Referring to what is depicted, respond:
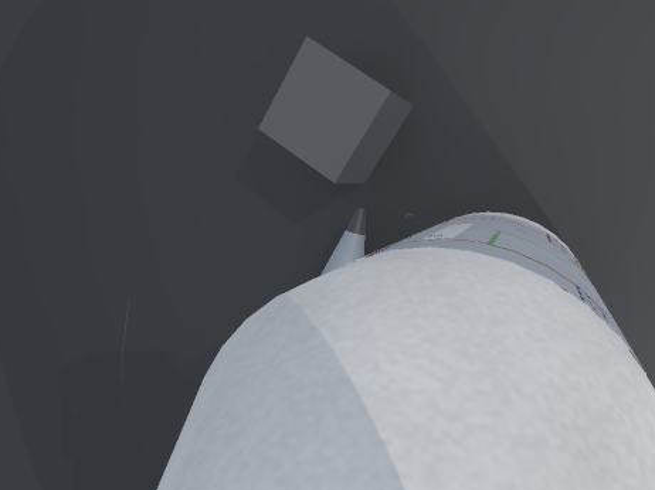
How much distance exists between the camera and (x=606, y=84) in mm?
121

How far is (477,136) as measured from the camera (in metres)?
0.132

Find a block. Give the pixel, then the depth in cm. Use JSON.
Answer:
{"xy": [333, 115], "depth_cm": 12.0}

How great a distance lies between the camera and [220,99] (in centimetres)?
15.7

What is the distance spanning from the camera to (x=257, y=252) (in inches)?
6.24

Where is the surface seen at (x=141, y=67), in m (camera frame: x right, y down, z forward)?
(-0.058, -0.055, 0.166)

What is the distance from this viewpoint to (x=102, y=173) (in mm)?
176

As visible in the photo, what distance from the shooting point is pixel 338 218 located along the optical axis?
148mm

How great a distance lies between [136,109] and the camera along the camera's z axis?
0.553ft

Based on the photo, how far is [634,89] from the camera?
11.9 centimetres

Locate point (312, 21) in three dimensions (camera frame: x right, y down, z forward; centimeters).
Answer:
(-0.4, -6.0, 14.5)

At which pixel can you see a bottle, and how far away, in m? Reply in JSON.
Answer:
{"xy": [427, 455], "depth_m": 0.028}
